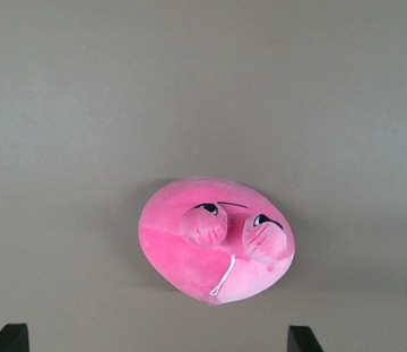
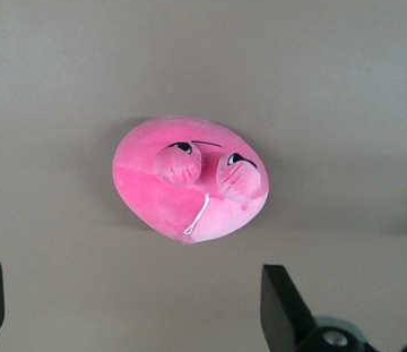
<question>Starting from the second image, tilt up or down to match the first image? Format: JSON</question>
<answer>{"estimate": "up"}</answer>
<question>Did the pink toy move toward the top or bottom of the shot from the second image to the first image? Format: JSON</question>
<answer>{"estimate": "bottom"}</answer>
